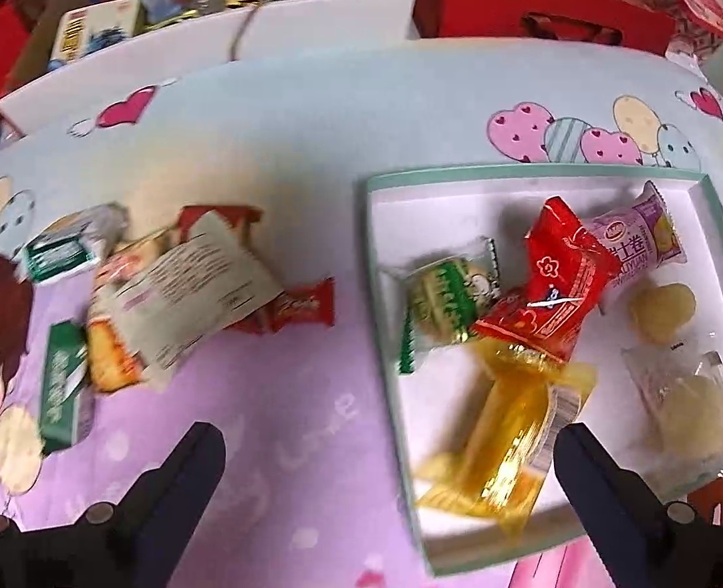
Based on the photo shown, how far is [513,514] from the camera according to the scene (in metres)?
0.177

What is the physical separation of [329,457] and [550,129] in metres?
0.285

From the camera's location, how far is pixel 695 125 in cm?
28.8

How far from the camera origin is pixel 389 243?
0.813 ft

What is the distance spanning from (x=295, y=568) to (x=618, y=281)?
256 millimetres

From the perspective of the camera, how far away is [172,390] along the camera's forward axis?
22.2 cm

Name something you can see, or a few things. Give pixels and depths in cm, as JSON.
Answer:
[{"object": "green-wrapped snack", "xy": [442, 300], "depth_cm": 21.8}, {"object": "red snack bag", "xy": [556, 280], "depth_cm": 19.0}, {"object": "purple roll pack", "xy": [643, 247], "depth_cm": 21.4}, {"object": "pink cartoon cloth", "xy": [288, 441], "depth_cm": 21.7}, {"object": "yellow pack", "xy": [509, 441], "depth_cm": 17.8}]

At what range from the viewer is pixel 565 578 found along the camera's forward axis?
191 millimetres

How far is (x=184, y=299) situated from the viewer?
0.195 meters

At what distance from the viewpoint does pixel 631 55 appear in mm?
320

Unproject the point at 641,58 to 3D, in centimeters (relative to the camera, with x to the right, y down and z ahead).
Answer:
(30.2, -26.7, 32.0)

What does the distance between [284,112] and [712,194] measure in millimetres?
349

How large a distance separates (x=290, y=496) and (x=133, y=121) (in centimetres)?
29.7

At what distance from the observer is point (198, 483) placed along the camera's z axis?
90 millimetres

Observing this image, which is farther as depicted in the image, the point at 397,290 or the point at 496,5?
the point at 496,5

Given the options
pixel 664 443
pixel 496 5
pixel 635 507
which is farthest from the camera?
pixel 496 5

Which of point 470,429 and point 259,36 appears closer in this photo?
point 470,429

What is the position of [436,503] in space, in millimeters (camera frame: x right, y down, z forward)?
(38, 108, 190)
